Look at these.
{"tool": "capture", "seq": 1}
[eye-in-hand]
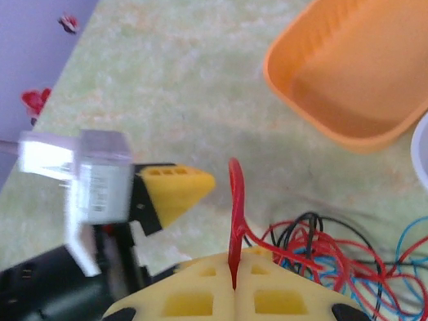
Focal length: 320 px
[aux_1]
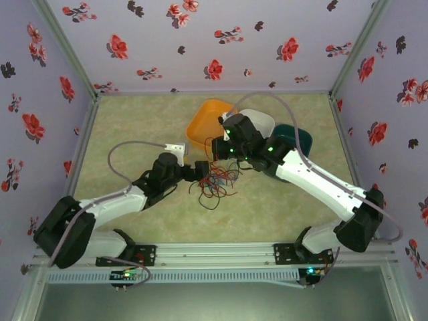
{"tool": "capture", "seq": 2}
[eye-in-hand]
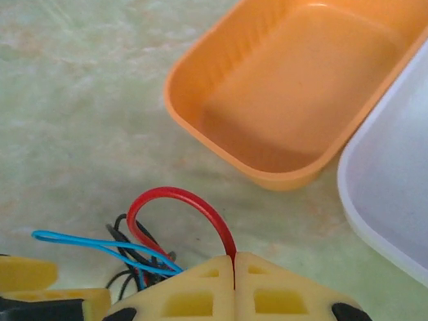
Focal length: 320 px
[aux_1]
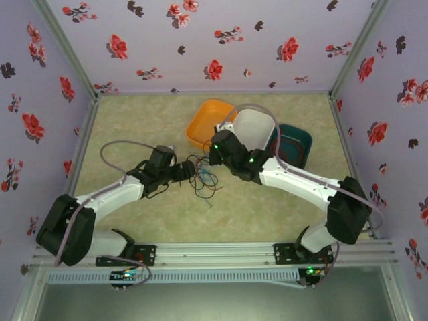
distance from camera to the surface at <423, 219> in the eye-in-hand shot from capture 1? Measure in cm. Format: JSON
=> {"estimate_cm": 28.8}
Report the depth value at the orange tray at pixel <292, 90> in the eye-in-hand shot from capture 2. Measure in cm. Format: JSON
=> {"estimate_cm": 32.3}
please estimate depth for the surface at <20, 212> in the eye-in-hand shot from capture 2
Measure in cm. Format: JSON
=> {"estimate_cm": 34.5}
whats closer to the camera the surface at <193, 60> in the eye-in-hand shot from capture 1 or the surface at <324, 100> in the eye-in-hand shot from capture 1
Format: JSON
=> {"estimate": "surface at <324, 100> in the eye-in-hand shot from capture 1"}
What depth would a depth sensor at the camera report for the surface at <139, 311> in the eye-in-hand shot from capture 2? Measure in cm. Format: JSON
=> {"estimate_cm": 6.5}
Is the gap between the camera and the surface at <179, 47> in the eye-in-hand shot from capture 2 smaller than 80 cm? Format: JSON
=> {"estimate": true}
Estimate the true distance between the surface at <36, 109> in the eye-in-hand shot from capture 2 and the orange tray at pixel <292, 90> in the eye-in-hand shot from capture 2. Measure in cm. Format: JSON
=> {"estimate_cm": 31.3}
